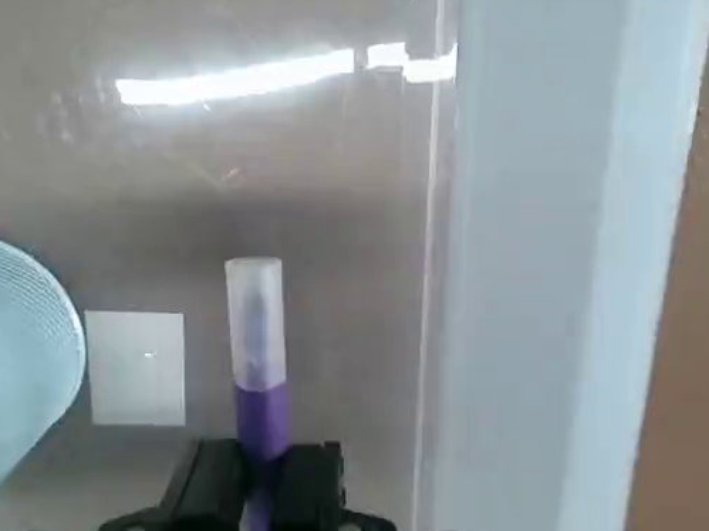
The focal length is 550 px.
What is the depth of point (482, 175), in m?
0.19
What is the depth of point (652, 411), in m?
0.22
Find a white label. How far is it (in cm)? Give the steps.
Location: (134, 365)
Edge pixels: (88, 369), (183, 369)
Apparent size = 183 - 88 = 95 px
True size ~ 3.5 cm
Depth = focal length * true size / apparent size = 550 * 3.5 / 95 = 20.3 cm
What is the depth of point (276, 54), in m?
0.18
